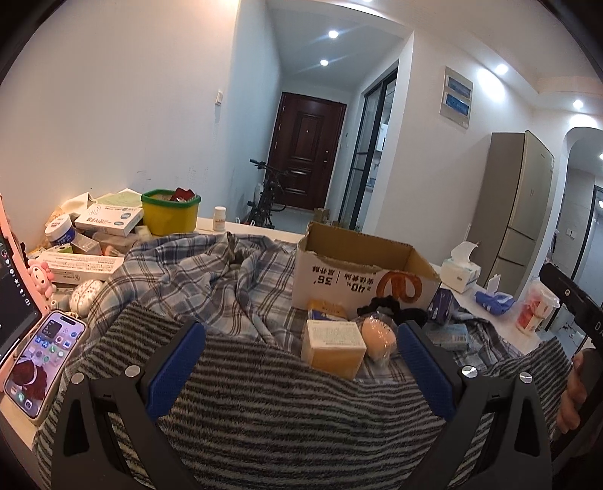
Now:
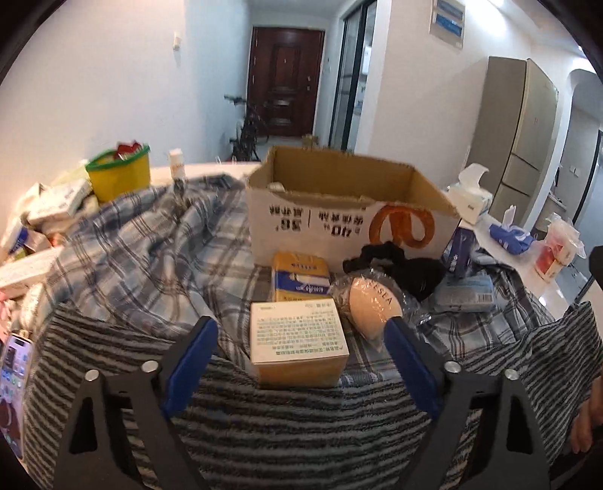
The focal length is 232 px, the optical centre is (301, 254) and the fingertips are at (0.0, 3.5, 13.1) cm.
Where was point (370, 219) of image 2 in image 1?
[378, 281]
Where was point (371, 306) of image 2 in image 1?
[377, 335]
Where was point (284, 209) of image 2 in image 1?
[322, 269]
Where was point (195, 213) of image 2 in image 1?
[249, 262]
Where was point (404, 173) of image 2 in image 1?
[404, 251]
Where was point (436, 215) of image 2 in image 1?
[423, 280]
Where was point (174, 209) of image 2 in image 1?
[227, 255]
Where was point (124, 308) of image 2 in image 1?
[190, 318]
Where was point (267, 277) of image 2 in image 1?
[300, 316]
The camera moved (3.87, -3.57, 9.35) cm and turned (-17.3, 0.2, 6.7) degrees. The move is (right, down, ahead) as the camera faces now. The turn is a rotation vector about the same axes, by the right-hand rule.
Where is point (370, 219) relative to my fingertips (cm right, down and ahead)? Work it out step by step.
Same point in image 1: (378, 281)
Lens distortion: too large to triangulate
Depth ≈ 20.3 cm
Right of the camera ≈ 6.3 cm
Down from the camera ≈ -3.2 cm
From the fingertips = (right, down, depth) - fingertips = (6.3, -3.2, 20.3) - (0.0, 3.5, 13.1) = (6.3, -6.7, 7.2) cm
Between the fingers? no
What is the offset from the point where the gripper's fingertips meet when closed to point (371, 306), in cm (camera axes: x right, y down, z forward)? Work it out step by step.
Same point in image 1: (377, 335)
Lens distortion: too large to triangulate
Depth ≈ 16.6 cm
Right of the camera ≈ 5.3 cm
Down from the camera ≈ 3.9 cm
From the fingertips = (right, down, depth) - fingertips = (5.3, 3.9, 16.6) - (0.0, 3.5, 13.1) = (5.3, 0.4, 3.5) cm
Between the fingers? no
